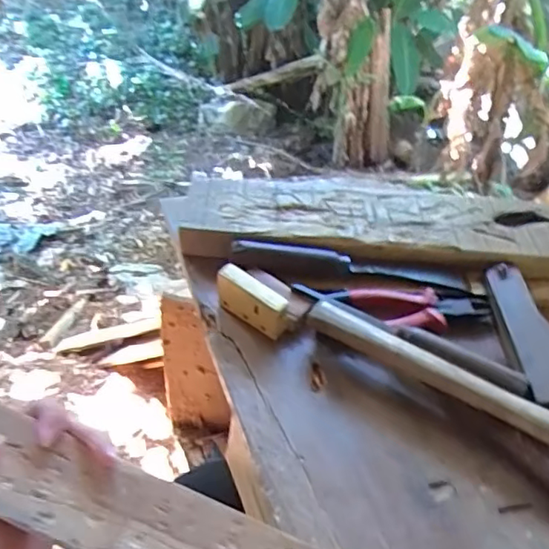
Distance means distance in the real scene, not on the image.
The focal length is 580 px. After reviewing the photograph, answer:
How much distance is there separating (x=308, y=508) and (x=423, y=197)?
1.380 feet

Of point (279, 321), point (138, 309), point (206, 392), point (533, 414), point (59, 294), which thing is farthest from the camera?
point (59, 294)

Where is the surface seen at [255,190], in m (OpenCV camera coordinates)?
(-0.023, -0.104, 0.716)

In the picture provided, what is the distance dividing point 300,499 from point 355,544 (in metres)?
0.054

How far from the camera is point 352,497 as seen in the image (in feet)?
1.541

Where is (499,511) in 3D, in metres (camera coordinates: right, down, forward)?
(0.180, 0.189, 0.463)

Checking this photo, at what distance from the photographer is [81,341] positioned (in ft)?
6.745

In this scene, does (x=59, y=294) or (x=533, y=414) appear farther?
(x=59, y=294)

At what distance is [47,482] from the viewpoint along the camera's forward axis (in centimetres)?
37.8

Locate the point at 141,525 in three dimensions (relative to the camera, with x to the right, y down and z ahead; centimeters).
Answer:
(-8.5, 16.1, 37.1)

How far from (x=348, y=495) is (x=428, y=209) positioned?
14.57 inches

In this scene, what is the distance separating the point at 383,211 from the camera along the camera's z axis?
69.7cm

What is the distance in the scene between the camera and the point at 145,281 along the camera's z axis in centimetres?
289.4

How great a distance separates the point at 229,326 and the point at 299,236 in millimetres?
134

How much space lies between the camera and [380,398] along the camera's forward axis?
54.8 centimetres

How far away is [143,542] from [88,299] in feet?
8.128

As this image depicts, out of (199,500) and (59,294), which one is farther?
(59,294)

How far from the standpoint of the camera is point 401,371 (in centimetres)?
54.5

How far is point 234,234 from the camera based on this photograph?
2.162 ft

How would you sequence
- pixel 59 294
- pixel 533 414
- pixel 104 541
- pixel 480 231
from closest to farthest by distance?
pixel 104 541
pixel 533 414
pixel 480 231
pixel 59 294

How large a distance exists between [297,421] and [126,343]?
1.310 meters

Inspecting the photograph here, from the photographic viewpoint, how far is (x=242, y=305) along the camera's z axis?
591 millimetres

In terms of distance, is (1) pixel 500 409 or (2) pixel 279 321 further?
(2) pixel 279 321
